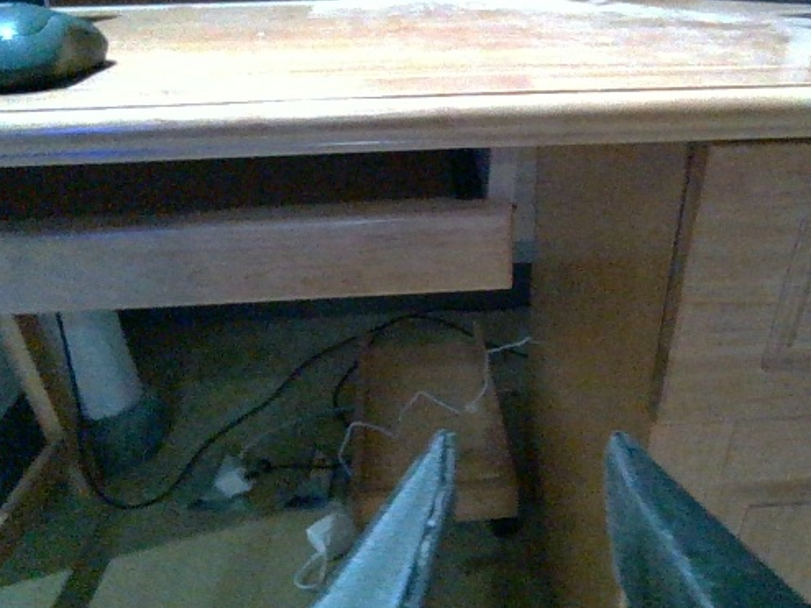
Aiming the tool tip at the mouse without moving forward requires 243 millimeters to the left and 21 millimeters up.
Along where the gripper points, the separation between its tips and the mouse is 286 millimeters.
